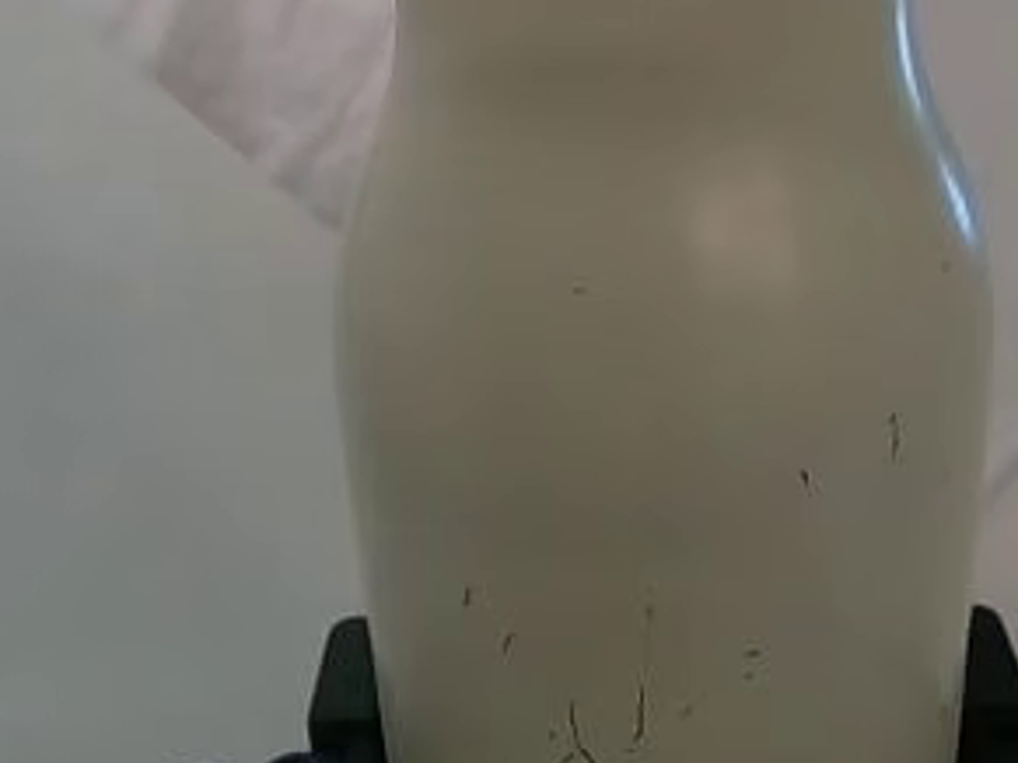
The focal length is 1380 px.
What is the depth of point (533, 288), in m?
0.121
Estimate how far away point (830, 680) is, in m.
0.136
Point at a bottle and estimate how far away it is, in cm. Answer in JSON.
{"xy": [666, 292], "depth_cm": 11.8}
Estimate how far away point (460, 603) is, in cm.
13.7
